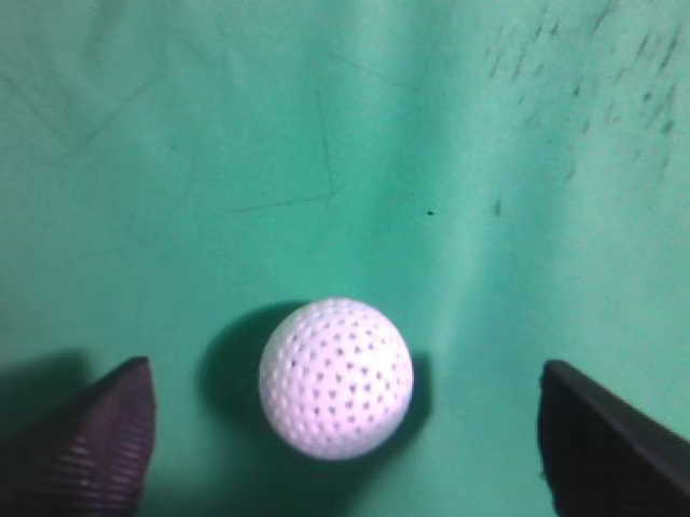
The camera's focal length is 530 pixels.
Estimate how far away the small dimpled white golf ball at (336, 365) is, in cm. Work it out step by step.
Real size ≈ 4.0 cm
Opposite edges: (336, 298), (336, 459)
Apparent size = 459 - 298 = 161 px
Distance from the camera = focal length × real size / apparent size = 530 × 4.0 / 161 = 13.2 cm
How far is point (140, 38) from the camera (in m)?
0.157
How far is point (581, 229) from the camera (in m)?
0.160
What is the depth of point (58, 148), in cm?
16.2
